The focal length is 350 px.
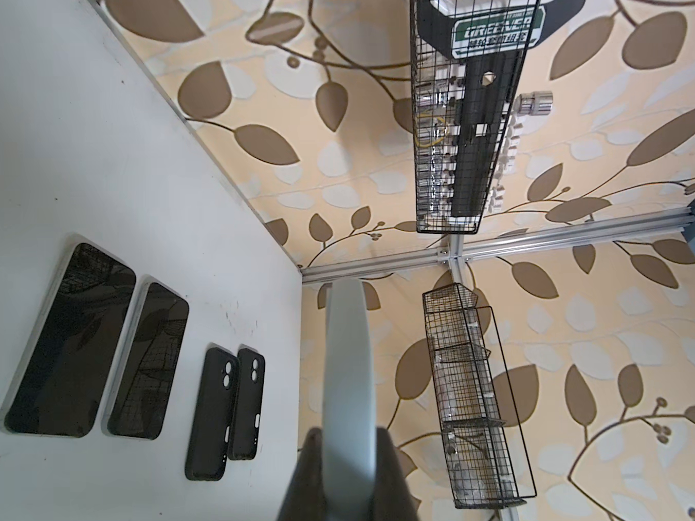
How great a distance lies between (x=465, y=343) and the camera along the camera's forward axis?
0.764m

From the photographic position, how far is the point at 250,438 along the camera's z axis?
549 mm

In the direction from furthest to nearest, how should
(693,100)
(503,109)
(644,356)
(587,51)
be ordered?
(644,356)
(693,100)
(587,51)
(503,109)

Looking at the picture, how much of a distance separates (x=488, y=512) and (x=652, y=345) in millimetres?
472

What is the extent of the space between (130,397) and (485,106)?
0.446 meters

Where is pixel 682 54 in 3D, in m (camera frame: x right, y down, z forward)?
(0.474, -0.274, 0.479)

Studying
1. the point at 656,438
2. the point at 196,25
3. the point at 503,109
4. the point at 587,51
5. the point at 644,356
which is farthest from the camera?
the point at 644,356

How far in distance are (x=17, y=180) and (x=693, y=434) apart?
1050 mm

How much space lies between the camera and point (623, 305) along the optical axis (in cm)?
77.1

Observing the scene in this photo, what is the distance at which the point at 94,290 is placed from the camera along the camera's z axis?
31.7 centimetres

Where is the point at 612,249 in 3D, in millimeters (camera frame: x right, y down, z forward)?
(643, -26, 831)

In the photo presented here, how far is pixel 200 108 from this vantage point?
520 mm

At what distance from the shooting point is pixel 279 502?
625 millimetres

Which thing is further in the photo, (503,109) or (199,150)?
(199,150)

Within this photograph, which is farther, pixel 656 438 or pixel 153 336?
pixel 656 438

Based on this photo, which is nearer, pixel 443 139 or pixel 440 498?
pixel 443 139

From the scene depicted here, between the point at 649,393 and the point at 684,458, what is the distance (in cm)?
10.7

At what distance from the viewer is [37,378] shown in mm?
263

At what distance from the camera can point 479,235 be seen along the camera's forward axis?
859mm

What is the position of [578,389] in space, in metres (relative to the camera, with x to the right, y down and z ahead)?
(0.482, 0.250, 0.719)

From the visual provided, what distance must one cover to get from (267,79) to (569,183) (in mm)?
625

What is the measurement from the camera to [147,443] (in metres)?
0.363

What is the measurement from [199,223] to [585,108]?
0.630m
